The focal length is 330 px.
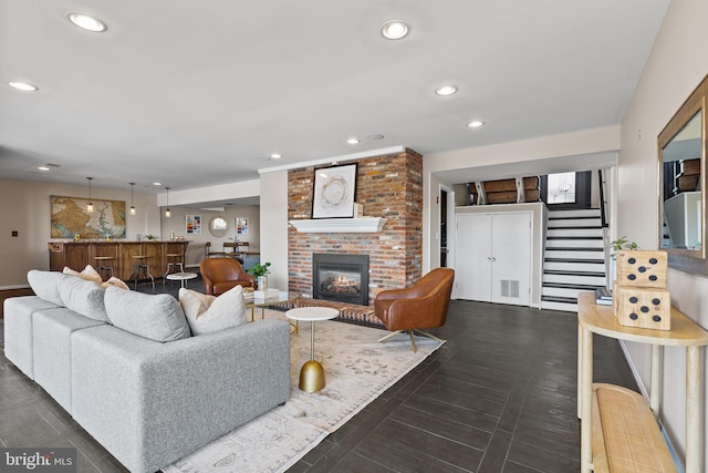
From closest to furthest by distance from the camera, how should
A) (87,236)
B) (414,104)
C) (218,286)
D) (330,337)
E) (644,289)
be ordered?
(644,289) → (414,104) → (330,337) → (218,286) → (87,236)

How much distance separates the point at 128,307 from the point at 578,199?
29.3 feet

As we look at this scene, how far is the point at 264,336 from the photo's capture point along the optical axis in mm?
2188

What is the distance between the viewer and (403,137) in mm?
4277

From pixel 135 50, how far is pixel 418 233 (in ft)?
13.0

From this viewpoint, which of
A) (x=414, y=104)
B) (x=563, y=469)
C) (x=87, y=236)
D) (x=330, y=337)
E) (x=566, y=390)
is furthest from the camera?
(x=87, y=236)

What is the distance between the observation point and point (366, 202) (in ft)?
16.7

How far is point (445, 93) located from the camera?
2.97 meters

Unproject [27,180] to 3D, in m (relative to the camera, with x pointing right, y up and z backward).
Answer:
(-7.50, 1.29, -7.52)

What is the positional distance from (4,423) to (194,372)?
4.80 ft

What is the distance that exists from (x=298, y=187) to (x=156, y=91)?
303 cm

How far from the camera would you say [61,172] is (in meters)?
6.52

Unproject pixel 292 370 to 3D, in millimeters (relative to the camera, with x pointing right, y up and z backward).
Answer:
(-552, -1203, -2945)

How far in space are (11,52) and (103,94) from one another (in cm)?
71

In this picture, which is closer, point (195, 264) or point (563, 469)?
point (563, 469)

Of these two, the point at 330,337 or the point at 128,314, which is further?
the point at 330,337

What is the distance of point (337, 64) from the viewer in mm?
2475

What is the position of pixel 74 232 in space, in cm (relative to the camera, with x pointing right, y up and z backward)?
(-719, 11, -844)

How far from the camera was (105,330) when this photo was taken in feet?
6.76

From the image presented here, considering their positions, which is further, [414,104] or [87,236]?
[87,236]

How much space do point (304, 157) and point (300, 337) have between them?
2876 millimetres

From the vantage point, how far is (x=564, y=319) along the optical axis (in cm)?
473

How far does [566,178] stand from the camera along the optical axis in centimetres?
791
